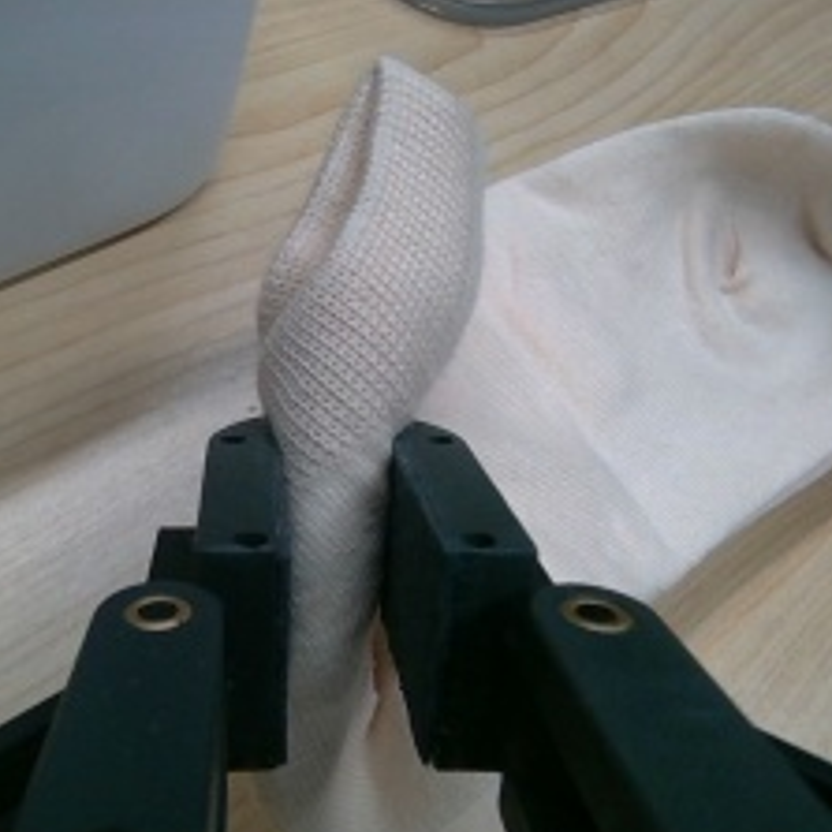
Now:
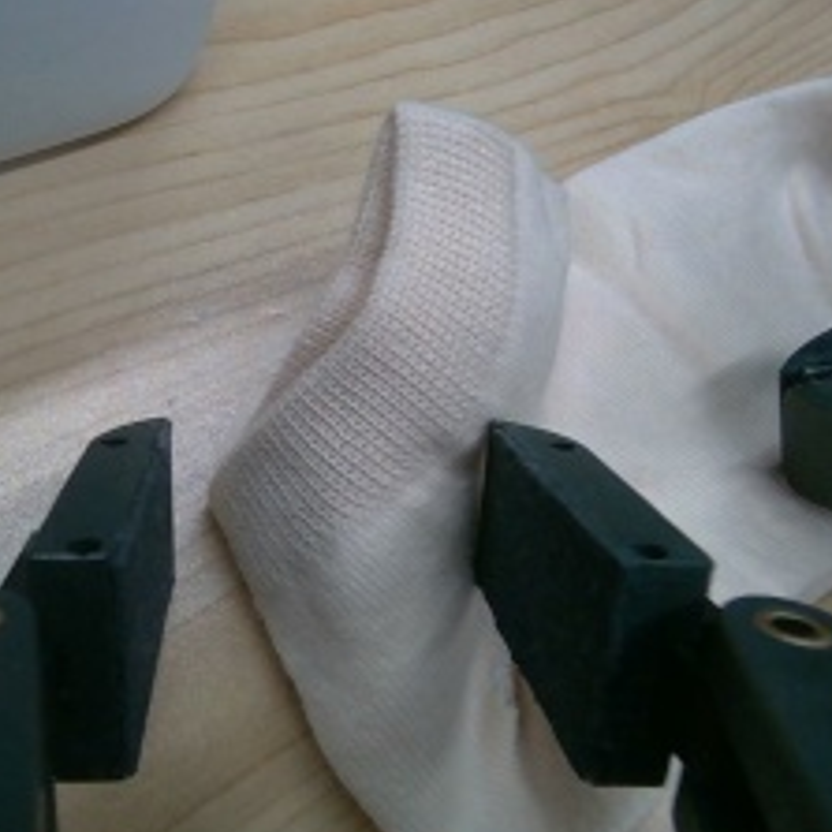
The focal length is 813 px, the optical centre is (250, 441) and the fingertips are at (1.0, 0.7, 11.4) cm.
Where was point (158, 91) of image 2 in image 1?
[189, 182]
